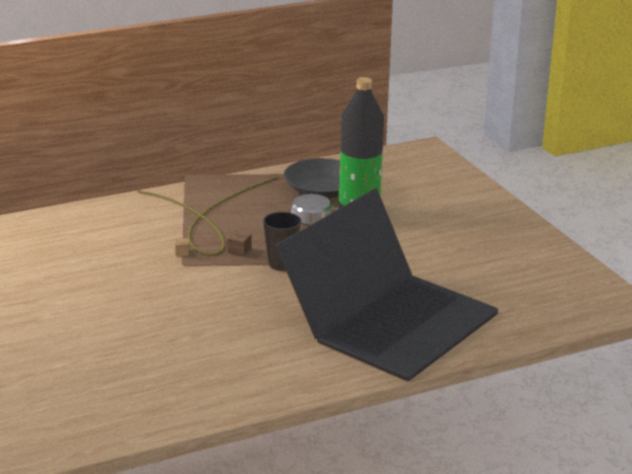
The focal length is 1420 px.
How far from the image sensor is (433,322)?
103.51 inches

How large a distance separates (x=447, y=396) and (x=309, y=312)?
131.2cm

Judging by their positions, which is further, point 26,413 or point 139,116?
point 139,116

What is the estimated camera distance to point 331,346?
2.560 m

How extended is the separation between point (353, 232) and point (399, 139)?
262.5 centimetres

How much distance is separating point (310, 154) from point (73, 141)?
0.627 metres

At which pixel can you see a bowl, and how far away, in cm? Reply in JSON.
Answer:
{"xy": [315, 177], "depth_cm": 317.4}

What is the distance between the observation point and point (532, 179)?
5.000 m

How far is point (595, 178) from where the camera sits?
197.50 inches

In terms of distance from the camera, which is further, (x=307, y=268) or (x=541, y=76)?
(x=541, y=76)

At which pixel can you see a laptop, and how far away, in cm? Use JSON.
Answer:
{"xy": [374, 292], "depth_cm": 270.1}

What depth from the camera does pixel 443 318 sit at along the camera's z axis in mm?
2642

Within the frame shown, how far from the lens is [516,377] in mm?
3885

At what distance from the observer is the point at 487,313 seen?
8.730ft

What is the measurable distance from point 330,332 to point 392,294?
18.3 cm

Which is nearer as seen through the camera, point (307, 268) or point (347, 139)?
point (307, 268)

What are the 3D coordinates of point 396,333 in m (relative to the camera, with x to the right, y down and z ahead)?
(0.147, 0.176, 2.591)

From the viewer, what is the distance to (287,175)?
313.0 centimetres

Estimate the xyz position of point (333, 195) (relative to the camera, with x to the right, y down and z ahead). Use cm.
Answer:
(3.7, -9.0, 305.7)
